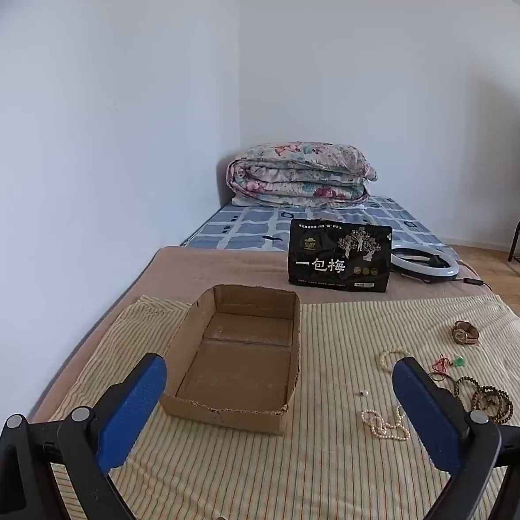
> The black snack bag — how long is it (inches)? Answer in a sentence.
The real-world length of the black snack bag comes to approximately 9.2 inches.
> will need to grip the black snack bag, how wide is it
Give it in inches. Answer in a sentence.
Side to side, the width of the black snack bag is about 6.0 inches.
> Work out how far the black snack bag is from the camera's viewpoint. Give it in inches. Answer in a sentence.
The picture puts the black snack bag at a depth of 23.9 inches.
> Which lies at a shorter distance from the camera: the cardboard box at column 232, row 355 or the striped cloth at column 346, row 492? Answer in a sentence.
Between the cardboard box at column 232, row 355 and the striped cloth at column 346, row 492, the one that comes first in depth is the striped cloth.
